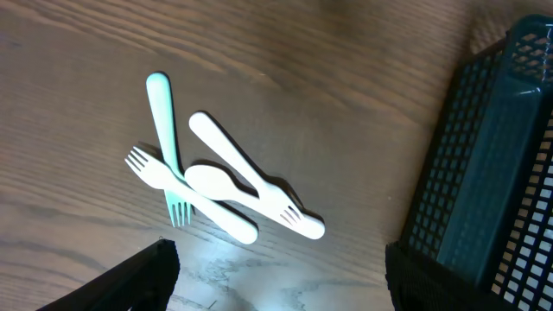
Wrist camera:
Prompt: If this photo were rotated 180 degrees, which would then sit nearer the bottom edge, the white fork at (152, 171) or the teal fork at (158, 86)?
Response: the teal fork

Prompt: In standard image coordinates, where y grows downward, which of the white fork at (152, 171) or the teal fork at (158, 86) has the larger y value?
Response: the white fork

Prompt: Is it true that the white fork at (152, 171) is anywhere but the right half of the image?
Response: yes

